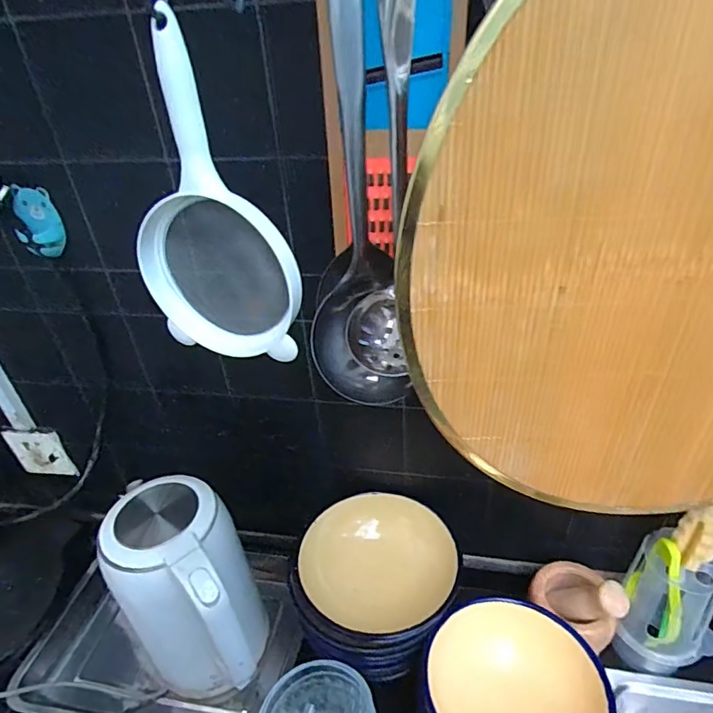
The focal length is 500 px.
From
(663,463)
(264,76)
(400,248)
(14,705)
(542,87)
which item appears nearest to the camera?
(542,87)

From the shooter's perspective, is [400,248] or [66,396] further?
[66,396]

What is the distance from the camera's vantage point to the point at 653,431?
384 mm

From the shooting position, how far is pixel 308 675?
0.568 m

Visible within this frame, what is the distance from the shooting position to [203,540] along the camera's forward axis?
0.545 meters

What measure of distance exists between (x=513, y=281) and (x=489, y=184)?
2.44 inches

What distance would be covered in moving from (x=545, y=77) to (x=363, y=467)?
55.5 centimetres

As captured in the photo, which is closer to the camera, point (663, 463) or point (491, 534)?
point (663, 463)

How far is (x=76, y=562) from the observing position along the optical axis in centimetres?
72.6

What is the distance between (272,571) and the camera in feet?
2.371

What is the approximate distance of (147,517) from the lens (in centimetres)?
57.7

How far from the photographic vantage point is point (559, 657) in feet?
1.730

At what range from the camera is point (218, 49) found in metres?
0.311

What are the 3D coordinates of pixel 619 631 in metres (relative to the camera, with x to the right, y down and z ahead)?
(0.334, 0.349, 0.622)

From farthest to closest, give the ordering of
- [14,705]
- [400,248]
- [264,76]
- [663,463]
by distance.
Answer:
[14,705], [663,463], [264,76], [400,248]

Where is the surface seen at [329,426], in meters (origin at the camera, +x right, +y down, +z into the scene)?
(-0.036, 0.095, 0.680)

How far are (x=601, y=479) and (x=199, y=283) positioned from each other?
36.2 centimetres

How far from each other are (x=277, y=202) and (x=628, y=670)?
702 mm

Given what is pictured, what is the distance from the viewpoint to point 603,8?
9.30 inches

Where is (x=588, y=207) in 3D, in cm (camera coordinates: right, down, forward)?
(13.2, -8.4, 28.5)

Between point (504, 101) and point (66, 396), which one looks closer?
point (504, 101)

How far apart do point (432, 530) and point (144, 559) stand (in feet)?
1.075

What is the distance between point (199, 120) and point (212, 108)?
12mm
